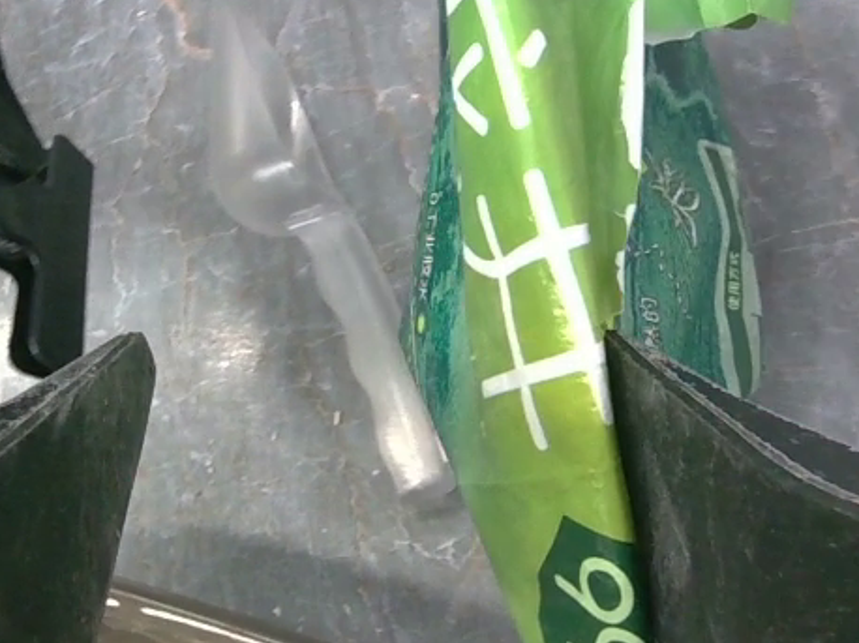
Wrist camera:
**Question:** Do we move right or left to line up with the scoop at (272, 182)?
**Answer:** left

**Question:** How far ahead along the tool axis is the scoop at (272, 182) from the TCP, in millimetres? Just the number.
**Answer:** 177

